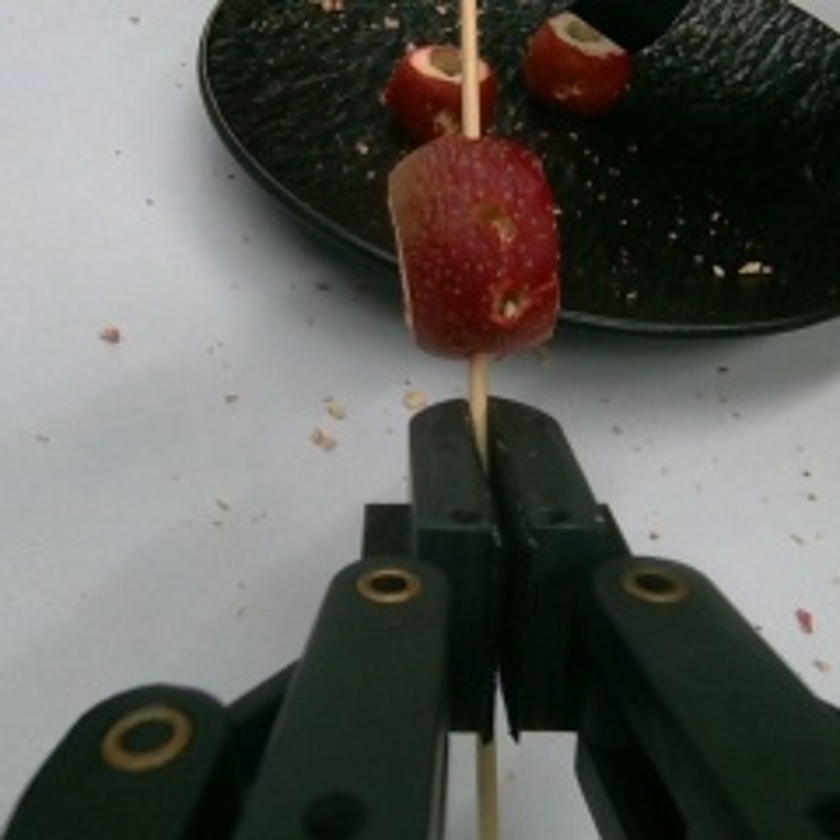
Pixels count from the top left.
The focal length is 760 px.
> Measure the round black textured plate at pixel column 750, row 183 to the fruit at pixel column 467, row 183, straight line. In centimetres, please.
Around 16.6 centimetres.
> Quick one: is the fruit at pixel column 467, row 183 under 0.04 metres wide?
yes
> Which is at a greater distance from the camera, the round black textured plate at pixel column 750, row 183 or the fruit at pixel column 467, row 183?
I'd go with the round black textured plate.
